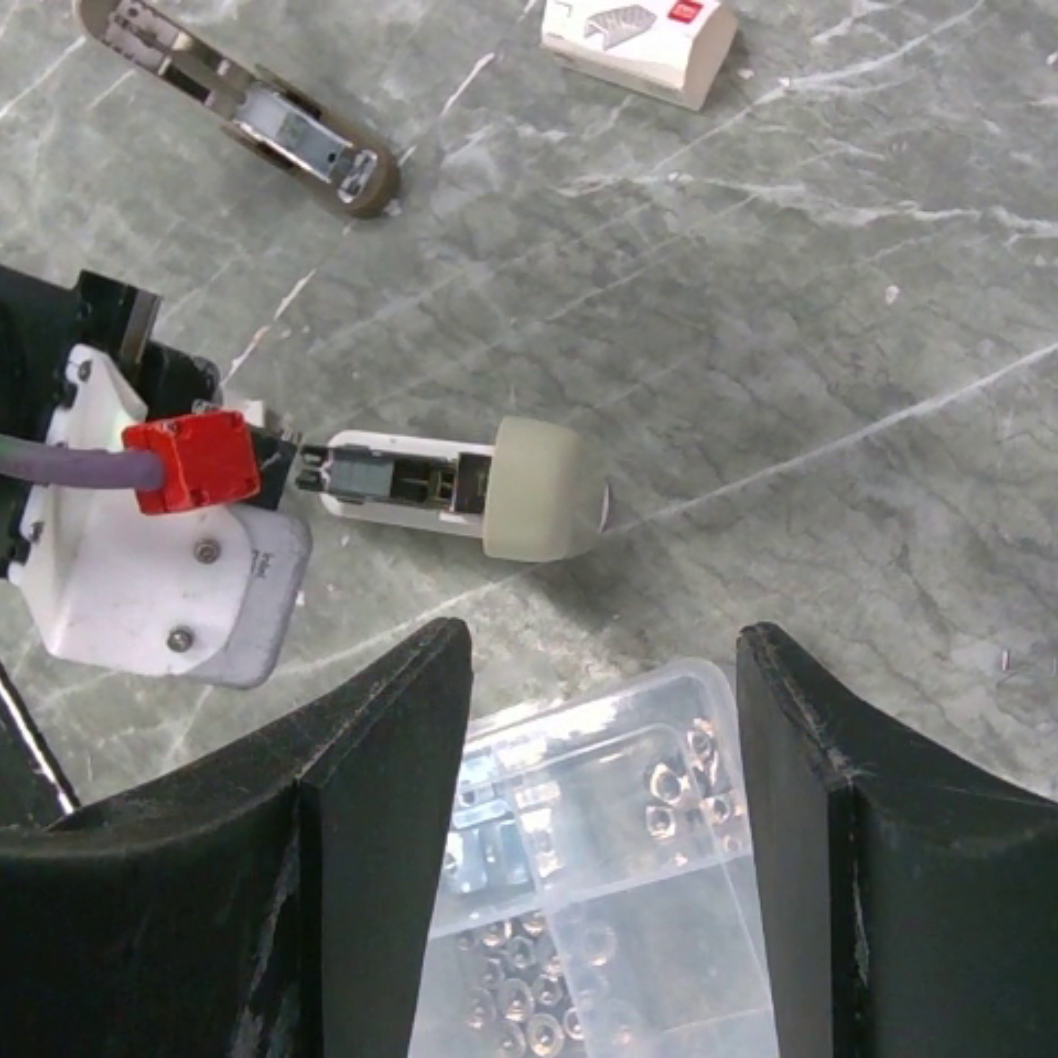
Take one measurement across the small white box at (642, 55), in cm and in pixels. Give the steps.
Actual span ~ 5.5 cm
Edge pixels: (554, 55), (726, 55)
Apparent span = 726 - 554 = 172 px
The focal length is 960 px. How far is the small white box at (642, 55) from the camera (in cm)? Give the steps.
Distance = focal length * actual span / apparent span = 960 * 5.5 / 172 = 30.7 cm
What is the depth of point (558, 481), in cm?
18.7
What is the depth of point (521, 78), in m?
0.32
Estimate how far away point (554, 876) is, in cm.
29.6
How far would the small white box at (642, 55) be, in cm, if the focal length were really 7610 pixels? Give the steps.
Distance = focal length * actual span / apparent span = 7610 * 5.5 / 172 = 243.3 cm
